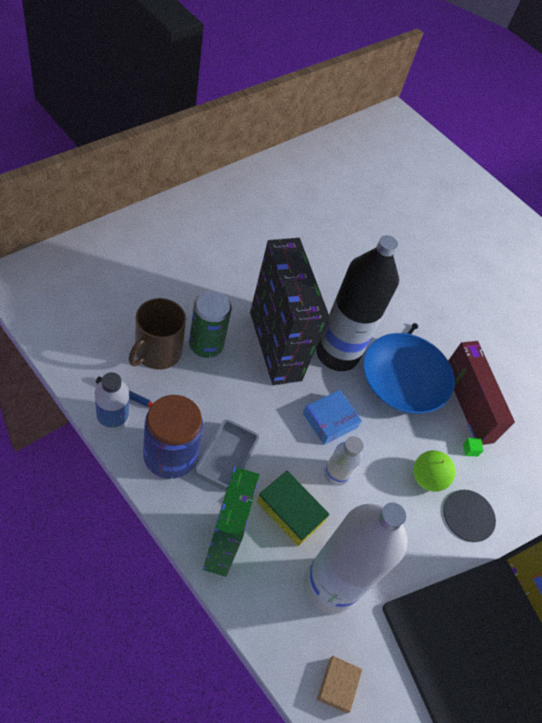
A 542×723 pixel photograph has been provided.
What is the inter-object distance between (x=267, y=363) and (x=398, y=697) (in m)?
0.59

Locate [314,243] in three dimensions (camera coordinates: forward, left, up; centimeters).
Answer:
(147.2, -9.3, 25.3)

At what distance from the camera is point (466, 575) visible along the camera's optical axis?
110.9 cm

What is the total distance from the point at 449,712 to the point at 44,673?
40.74 inches

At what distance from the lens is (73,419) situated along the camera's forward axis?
3.776ft

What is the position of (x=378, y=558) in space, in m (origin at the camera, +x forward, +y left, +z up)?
(0.849, -0.134, -0.245)

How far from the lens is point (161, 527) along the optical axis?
1076mm

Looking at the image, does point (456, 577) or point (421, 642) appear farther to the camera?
point (456, 577)

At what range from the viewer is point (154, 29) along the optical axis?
71.64 inches

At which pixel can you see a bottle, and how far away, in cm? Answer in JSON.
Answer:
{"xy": [359, 306], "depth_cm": 113.9}

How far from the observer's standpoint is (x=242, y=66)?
3052 mm

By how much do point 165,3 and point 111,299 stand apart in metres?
1.00

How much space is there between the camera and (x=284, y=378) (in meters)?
1.24

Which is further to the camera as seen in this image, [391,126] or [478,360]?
[391,126]

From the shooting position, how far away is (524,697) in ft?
3.34

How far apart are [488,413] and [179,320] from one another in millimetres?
574

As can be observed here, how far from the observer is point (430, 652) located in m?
1.03

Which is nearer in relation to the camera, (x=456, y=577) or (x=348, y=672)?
(x=348, y=672)
